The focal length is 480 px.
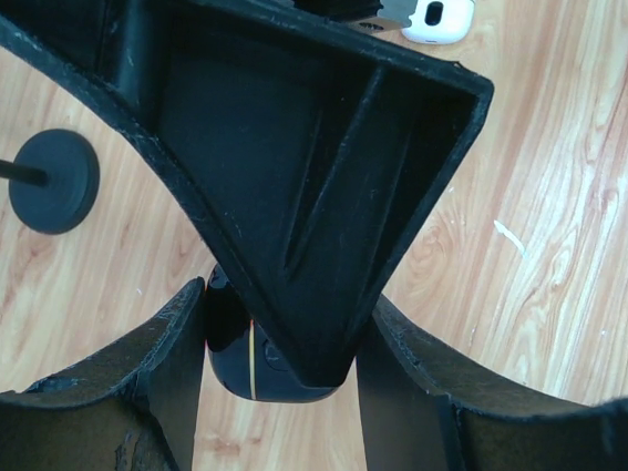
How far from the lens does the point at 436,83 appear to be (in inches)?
3.44

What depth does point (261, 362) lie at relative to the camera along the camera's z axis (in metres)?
0.14

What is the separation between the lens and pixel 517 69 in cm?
36.6

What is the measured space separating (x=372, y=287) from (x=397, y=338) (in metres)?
0.01

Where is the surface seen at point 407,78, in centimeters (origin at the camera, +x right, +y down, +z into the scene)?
(1.6, -2.8, 8.6)

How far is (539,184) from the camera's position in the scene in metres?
0.35

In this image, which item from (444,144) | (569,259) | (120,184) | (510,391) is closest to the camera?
(510,391)

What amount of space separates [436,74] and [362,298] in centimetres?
5.2

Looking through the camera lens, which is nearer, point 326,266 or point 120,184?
point 326,266

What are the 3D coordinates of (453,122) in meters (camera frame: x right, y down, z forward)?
(0.027, -0.022, 0.094)

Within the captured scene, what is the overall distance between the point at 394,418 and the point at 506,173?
1.012 ft

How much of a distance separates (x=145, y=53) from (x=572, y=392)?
1.186 ft

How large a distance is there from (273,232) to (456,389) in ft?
0.15

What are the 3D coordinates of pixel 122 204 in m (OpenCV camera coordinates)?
(-0.188, -0.031, 0.460)

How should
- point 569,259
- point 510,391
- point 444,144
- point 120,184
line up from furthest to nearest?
point 120,184 > point 569,259 > point 444,144 > point 510,391

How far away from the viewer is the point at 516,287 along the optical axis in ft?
1.16

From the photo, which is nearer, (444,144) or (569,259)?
(444,144)

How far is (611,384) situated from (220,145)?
1.142 ft

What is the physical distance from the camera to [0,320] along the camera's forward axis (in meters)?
0.49

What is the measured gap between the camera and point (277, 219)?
0.318ft

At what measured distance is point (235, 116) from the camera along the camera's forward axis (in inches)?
3.37

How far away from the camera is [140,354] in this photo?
0.285 feet

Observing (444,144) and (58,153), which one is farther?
(58,153)
